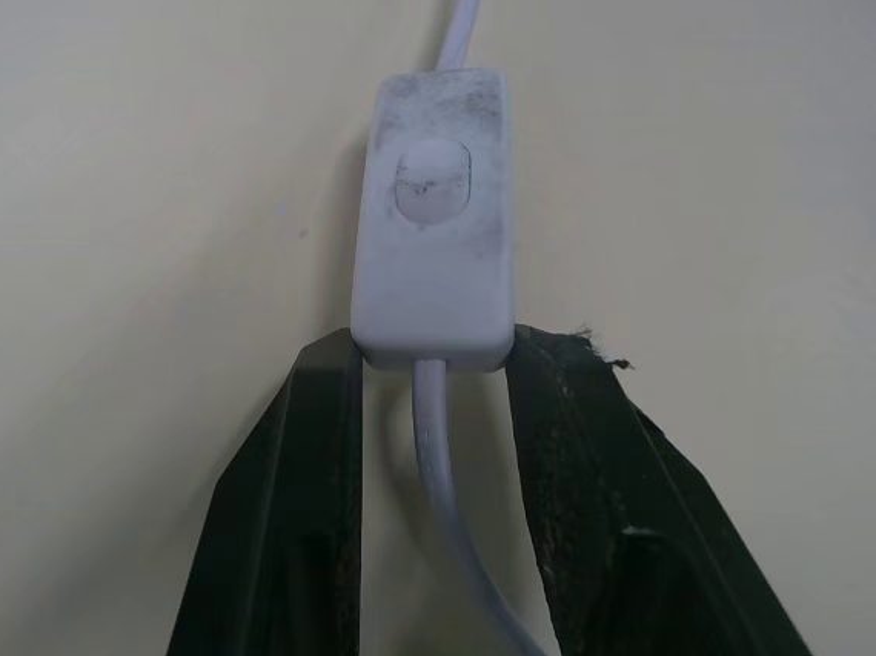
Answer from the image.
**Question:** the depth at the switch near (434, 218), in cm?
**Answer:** Maybe 9.2 cm.

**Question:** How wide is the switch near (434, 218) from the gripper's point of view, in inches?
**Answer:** Maybe 0.5 in.

